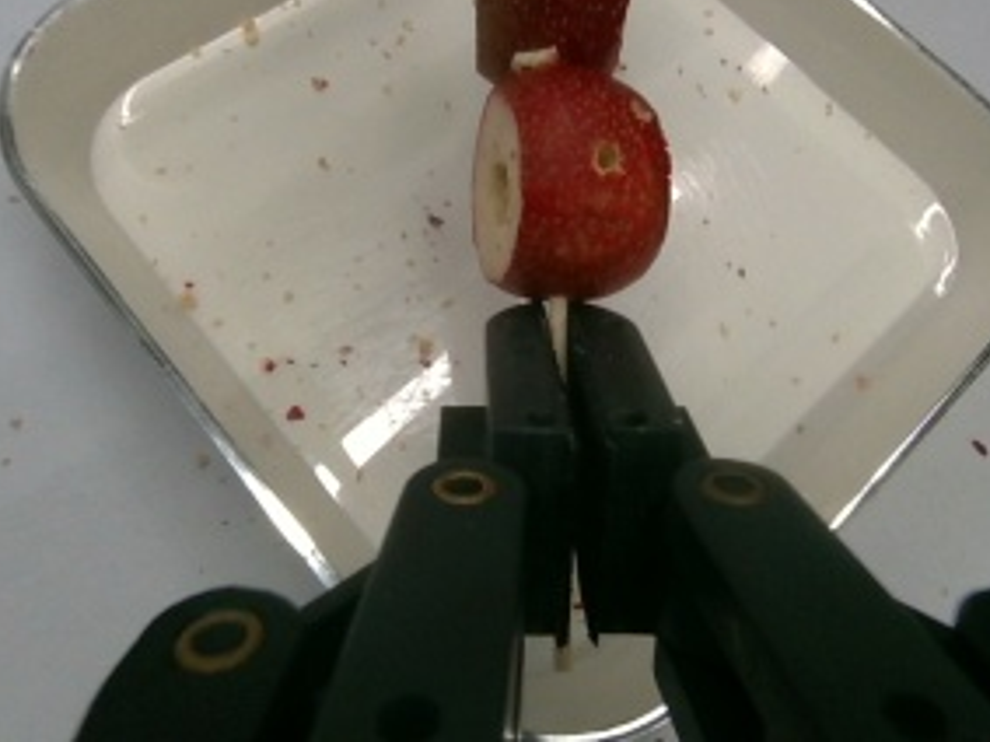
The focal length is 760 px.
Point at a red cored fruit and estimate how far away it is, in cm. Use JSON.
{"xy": [571, 180], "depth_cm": 9.0}
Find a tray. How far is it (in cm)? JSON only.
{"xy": [246, 89], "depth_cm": 14.8}
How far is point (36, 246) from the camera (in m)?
0.13
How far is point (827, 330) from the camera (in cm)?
14.3
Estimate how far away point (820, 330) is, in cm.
14.3
